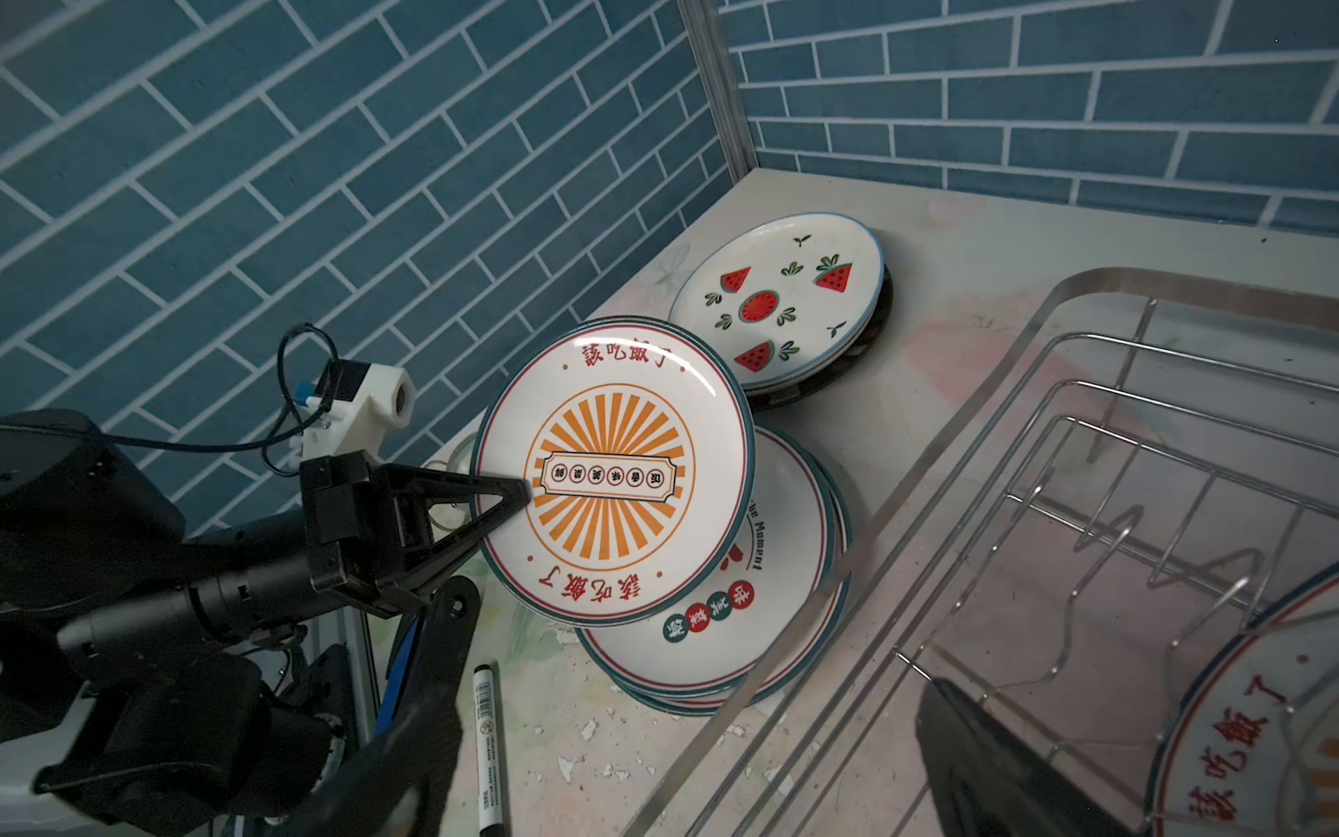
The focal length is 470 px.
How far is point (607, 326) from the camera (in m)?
0.31
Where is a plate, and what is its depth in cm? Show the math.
Pixel: (621, 420)
Edge pixels: (597, 320), (634, 620)
Span in the image = √((634 − 597)² + (620 − 320)²) = 302 px
Physical span ≈ 17.8 cm
Distance = focal length × physical span / span in the image = 470 × 17.8 / 302 = 27.7 cm
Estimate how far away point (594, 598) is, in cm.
27.1
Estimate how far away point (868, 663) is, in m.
0.28
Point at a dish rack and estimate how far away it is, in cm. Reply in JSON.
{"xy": [1113, 507], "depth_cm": 27.2}
